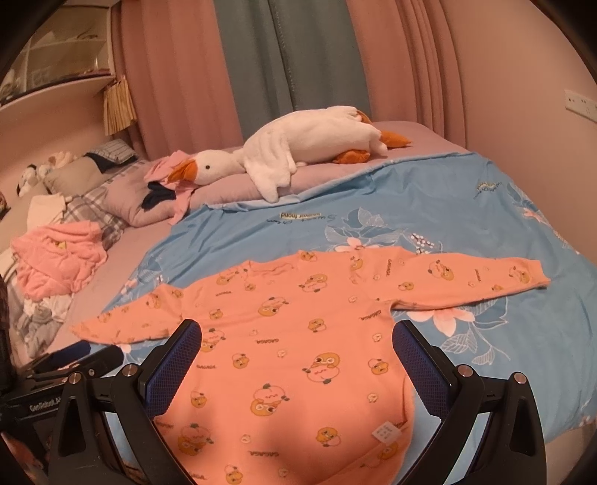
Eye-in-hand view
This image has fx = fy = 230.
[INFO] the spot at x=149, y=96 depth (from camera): 1.089 m.
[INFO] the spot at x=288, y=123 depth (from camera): 0.678 m.
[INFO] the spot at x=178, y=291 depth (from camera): 0.436 m.
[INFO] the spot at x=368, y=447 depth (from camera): 0.173 m.
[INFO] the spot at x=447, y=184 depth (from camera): 0.554 m.
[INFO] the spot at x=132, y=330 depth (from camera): 0.364 m.
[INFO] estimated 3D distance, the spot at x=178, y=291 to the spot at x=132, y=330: 0.137 m.
